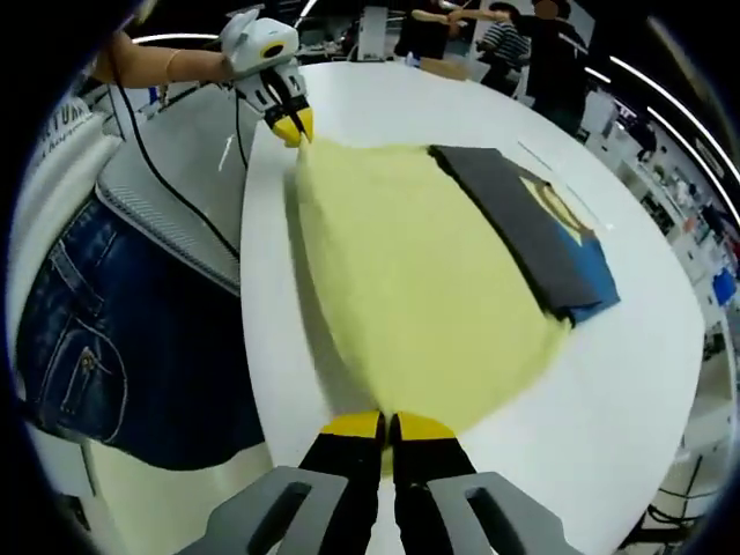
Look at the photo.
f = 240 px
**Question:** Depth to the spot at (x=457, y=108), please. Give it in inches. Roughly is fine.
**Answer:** Approx. 20 inches

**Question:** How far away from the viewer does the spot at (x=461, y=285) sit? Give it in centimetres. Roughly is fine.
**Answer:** Approx. 21 centimetres

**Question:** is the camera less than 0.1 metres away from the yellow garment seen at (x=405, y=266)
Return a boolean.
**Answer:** False

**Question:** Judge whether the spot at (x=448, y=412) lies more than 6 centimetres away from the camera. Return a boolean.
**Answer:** True

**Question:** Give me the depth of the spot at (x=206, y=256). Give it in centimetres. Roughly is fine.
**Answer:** Approx. 18 centimetres

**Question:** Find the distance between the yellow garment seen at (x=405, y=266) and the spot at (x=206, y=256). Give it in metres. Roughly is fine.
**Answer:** Approx. 0.18 metres

